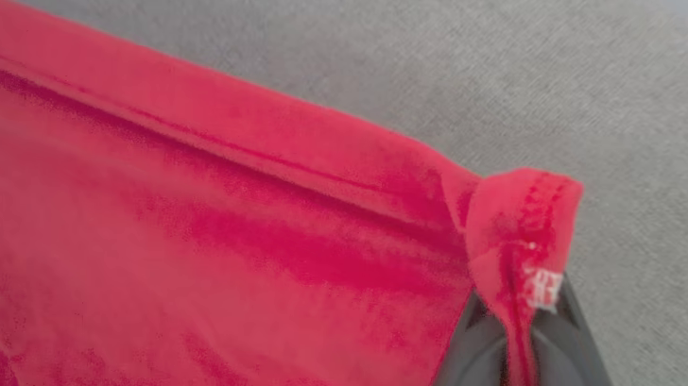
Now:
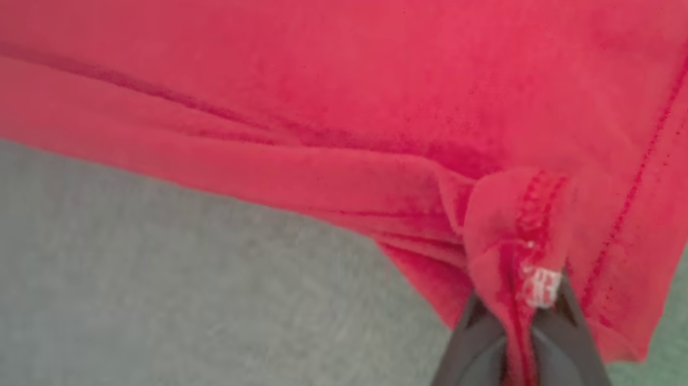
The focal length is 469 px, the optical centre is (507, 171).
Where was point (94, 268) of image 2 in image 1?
out of view
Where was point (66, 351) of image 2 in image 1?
out of view
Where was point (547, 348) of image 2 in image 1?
on the gripper
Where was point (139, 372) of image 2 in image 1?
out of view
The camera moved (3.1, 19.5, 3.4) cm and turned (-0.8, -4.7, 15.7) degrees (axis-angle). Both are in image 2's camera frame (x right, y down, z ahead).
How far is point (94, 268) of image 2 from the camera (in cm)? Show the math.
In image 1: out of view, so can't triangulate
Estimated depth ≈ 14.8 cm
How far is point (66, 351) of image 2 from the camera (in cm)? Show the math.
In image 1: out of view, so can't triangulate
Estimated depth ≈ 14.8 cm
